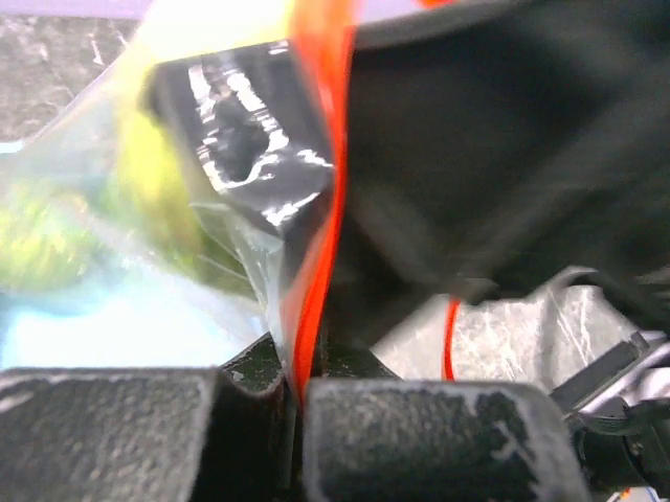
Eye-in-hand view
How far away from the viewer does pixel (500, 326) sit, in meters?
Approximately 0.528 m.
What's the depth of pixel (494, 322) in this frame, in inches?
Approximately 20.7 in.
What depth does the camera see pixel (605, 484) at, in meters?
Approximately 0.433 m.
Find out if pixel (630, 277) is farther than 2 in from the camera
Yep.
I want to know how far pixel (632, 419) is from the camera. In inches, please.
Approximately 15.9 in.
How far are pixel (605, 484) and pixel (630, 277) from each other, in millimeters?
Approximately 466 mm.
